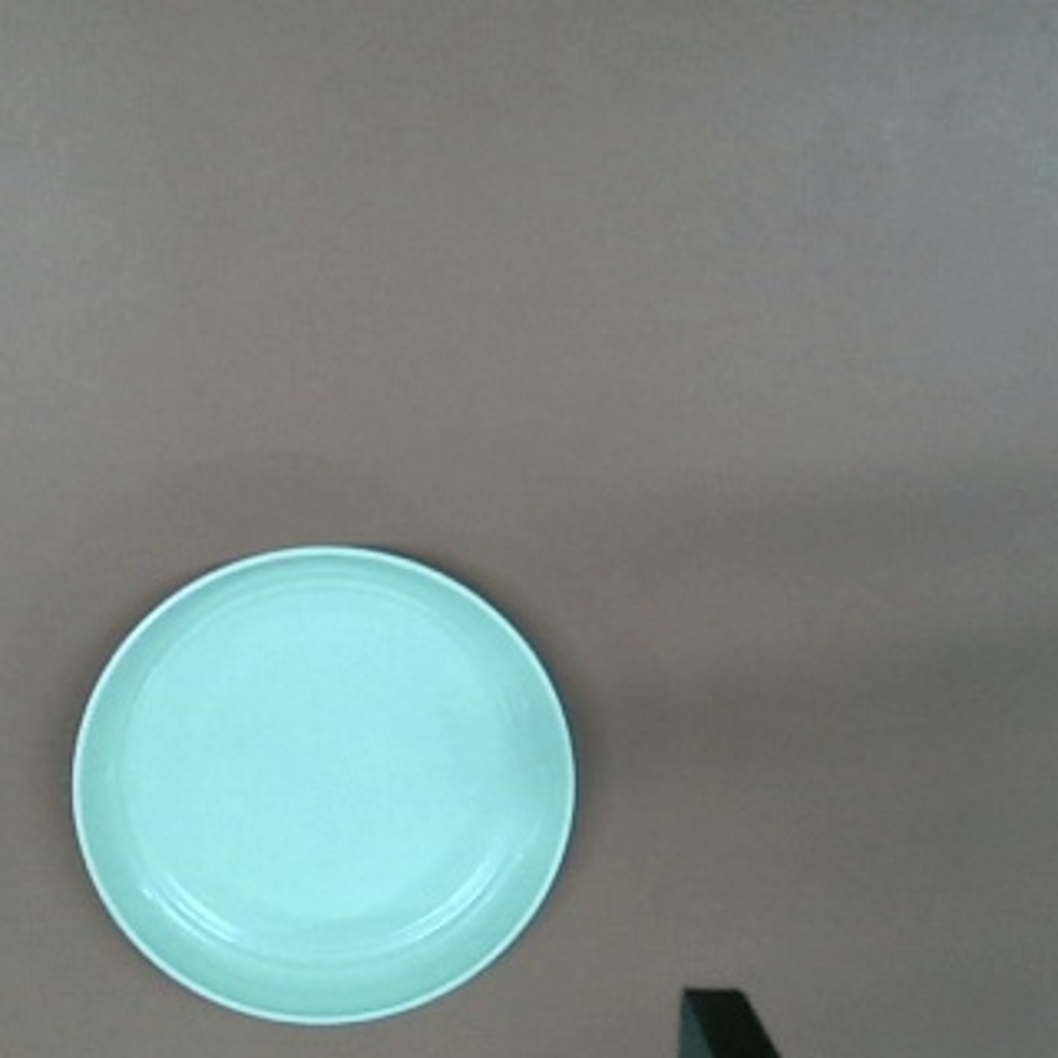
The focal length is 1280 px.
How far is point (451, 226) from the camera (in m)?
0.499
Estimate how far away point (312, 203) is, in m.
0.495
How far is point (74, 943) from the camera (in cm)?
54.3
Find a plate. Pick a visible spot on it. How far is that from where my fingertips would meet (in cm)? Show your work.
Where the fingertips would meet: pixel (313, 1016), depth ≈ 16.4 cm
Plate: pixel (319, 752), depth ≈ 52.6 cm
Ahead = object depth − fingertip depth = 52.6 − 16.4 = 36.2 cm
Right of the fingertips ≈ -2.2 cm
Down from the fingertips ≈ 2.3 cm
Total distance = √(ahead² + right² + down²) = √(36.2² + (-2.2)² + 2.3²) = 36.3 cm
